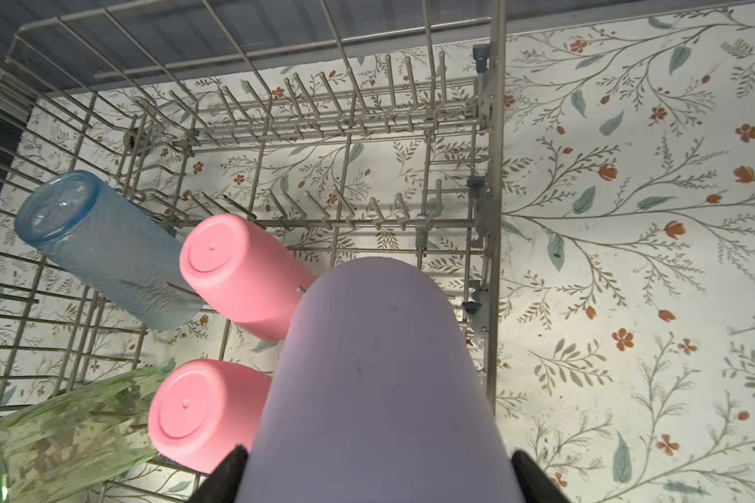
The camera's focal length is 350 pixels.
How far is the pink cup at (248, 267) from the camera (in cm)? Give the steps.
Physical size: about 6.9 cm
Edges: (220, 313), (269, 234)
Size in pixels = sqrt((269 - 220)^2 + (313 - 234)^2) = 93 px
Distance from the camera = focal length * physical size / size in pixels = 350 * 6.9 / 93 = 26.0 cm
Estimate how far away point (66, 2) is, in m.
0.477
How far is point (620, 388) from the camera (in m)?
0.289
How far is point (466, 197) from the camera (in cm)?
36.7
